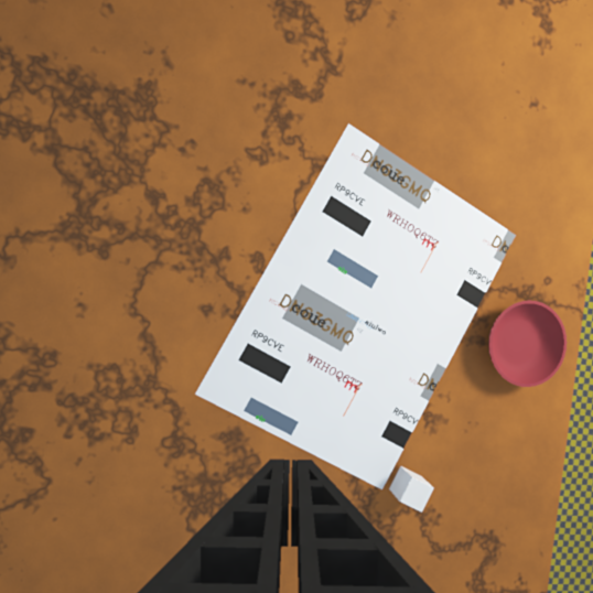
1. I'm trying to tell which is farther from the camera, pixel 121,542 or the bowl at 528,343.
the bowl at 528,343
2. quick check: pixel 584,459 or pixel 23,286 closer to cam?
pixel 23,286
3. What's the camera's distance to the block at 411,488?
38.4 cm
